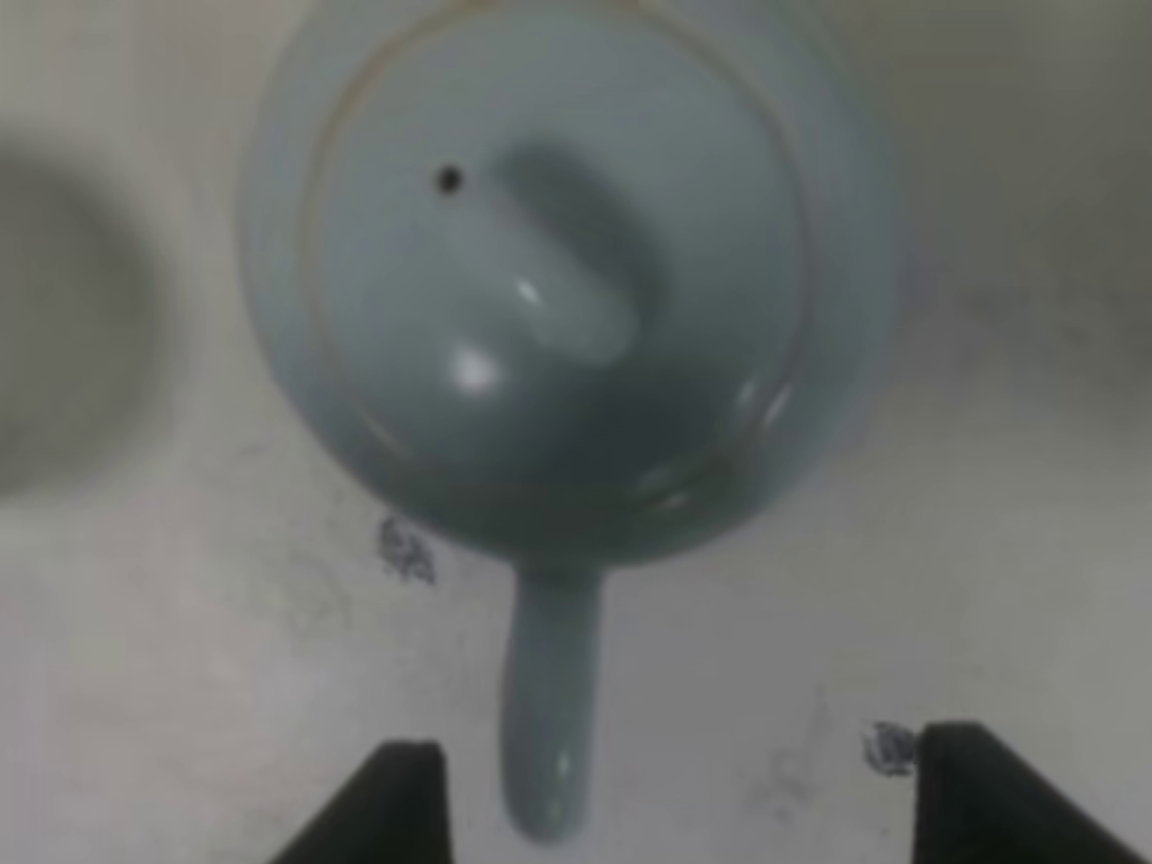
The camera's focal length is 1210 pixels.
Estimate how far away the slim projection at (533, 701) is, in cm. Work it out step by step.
True size: about 1.6 cm
Endpoints: (500, 699), (593, 706)
Apparent size = sqrt((593 - 500)^2 + (706 - 699)^2) = 93 px
Distance = focal length * true size / apparent size = 1210 * 1.6 / 93 = 20.8 cm
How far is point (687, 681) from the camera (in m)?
0.198
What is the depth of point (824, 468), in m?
0.190
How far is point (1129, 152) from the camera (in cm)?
17.7
